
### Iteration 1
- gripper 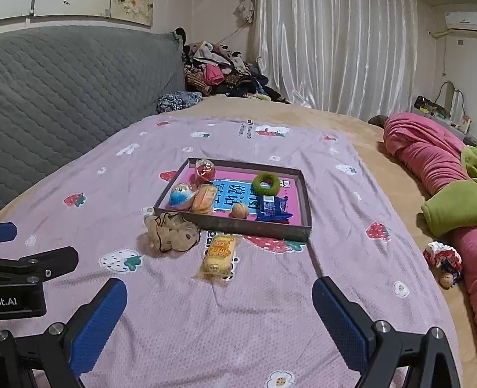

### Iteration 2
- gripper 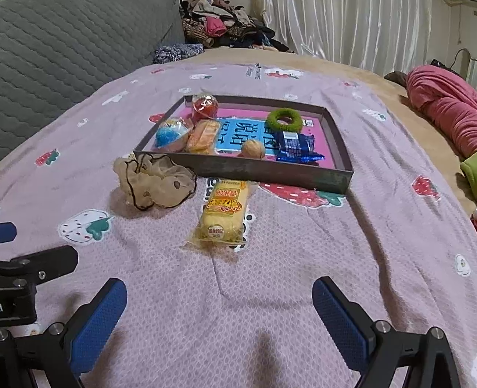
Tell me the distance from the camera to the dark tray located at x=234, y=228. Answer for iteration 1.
Looks like 411 mm.
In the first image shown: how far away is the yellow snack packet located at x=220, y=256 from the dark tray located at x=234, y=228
Looks like 97 mm.
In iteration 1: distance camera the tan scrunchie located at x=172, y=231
Maybe 343 mm.
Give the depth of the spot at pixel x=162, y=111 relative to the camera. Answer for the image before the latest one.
Depth: 1294 mm.
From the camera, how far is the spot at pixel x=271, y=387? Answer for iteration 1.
It's about 179 mm away.
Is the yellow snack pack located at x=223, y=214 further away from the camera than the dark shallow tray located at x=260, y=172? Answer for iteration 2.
No
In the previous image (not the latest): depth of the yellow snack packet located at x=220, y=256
It's 321 mm away.
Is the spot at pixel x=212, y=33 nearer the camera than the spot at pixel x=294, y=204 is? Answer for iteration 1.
No
